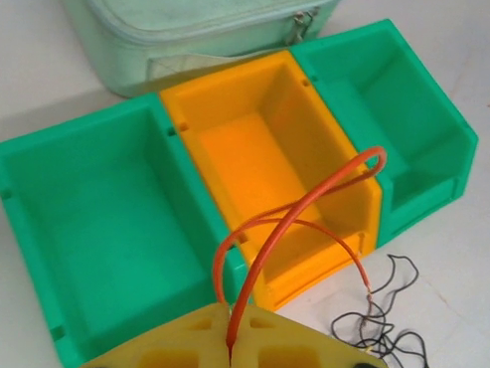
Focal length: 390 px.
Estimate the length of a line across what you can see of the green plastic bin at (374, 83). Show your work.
Actual size ≈ 18.1 cm
Edges: (355, 29), (436, 210)
Size in pixels = √((436 - 355)² + (210 - 29)²) = 198 px
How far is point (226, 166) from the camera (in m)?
0.357
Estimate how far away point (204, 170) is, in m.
0.269
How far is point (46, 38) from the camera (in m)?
0.368
